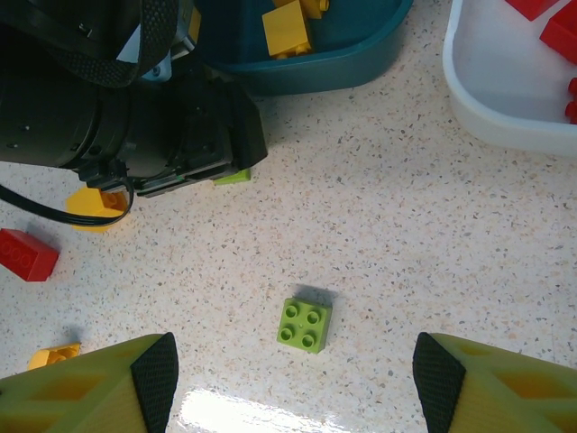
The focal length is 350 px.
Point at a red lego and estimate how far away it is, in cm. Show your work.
Location: (27, 256)
Edge pixels: (13, 272), (33, 238)
Span in pixels = sqrt((33 - 13)^2 + (272 - 238)^2) = 39 px
Real span ≈ 3.7 cm
Depth = focal length * real span / span in pixels = 350 * 3.7 / 39 = 33.2 cm
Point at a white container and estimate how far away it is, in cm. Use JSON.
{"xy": [508, 80], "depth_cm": 24.4}
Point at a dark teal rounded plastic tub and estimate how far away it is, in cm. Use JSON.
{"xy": [239, 50], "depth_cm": 31.4}
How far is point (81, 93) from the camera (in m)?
0.146
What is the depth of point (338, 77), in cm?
25.0
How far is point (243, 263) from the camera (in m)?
0.290
